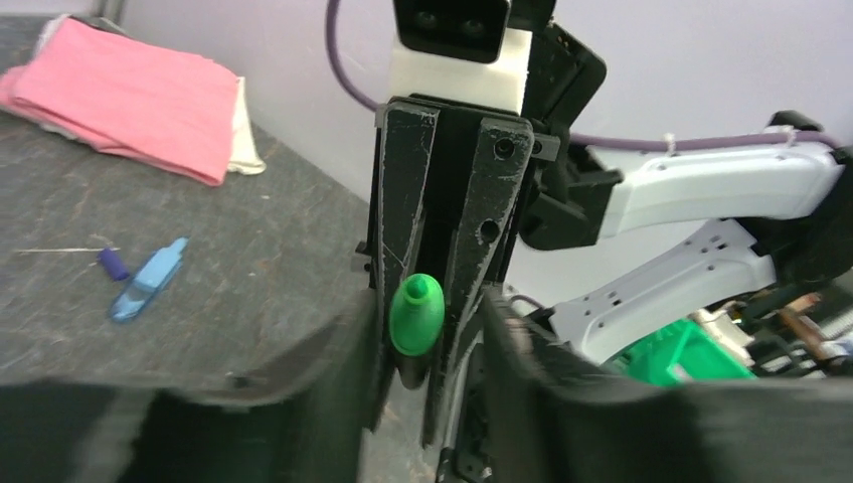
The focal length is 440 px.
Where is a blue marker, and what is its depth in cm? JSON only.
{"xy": [158, 271], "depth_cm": 39.0}
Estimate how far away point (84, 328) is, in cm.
33.4
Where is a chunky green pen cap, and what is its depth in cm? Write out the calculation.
Position in the image: (415, 314)
Edge pixels: (389, 315), (444, 315)
Apparent size = 444 - 389 = 55 px
Real size ≈ 1.6 cm
Distance from the camera = focal length · real size / apparent size = 440 · 1.6 / 55 = 12.8 cm
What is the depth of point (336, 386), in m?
0.085
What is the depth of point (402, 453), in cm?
42.1
